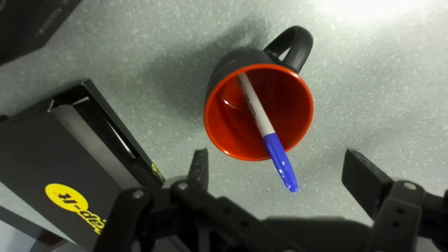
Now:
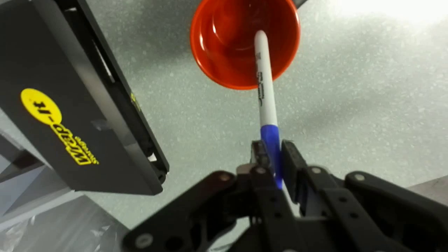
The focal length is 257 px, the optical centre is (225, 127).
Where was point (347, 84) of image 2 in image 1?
[365, 117]
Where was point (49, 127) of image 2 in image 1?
[76, 214]
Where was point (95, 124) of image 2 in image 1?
hidden
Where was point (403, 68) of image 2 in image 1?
[420, 93]
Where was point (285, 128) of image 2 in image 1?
[310, 167]
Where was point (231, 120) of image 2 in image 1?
[255, 170]
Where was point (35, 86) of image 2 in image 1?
[59, 181]
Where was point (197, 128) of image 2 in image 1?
[221, 183]
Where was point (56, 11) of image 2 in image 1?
[72, 112]
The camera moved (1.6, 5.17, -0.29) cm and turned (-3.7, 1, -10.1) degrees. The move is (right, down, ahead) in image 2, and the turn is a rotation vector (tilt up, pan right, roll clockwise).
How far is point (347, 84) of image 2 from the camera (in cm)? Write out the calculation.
Match in image 1: (365, 117)
Lens distortion: small
Corrected for the turn = (365, 117) rotated by (3.7, -1, 10.1) degrees = (361, 125)
Shift in y = 125 - 84 = 41 px
Pixels from centre = 125 - 127 = -2 px
Depth = (focal length * move down - pixels from centre * move ahead) / shift = (257 * 5.17 - (-2) * (-0.29)) / 41 = (1328.69 - 0.58) / 41 = 1328.11 / 41 = 32.4 cm
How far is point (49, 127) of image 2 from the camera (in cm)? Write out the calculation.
Match in image 1: (76, 214)
Lens distortion: small
Corrected for the turn = (76, 214) rotated by (3.7, -1, 10.1) degrees = (61, 169)
Shift in y = 169 - 127 = 42 px
Pixels from centre = 169 - 127 = 42 px
Depth = (focal length * move down - pixels from centre * move ahead) / shift = (257 * 5.17 - 42 * (-0.29)) / 42 = (1328.69 - (-12.18)) / 42 = 1340.87 / 42 = 31.9 cm
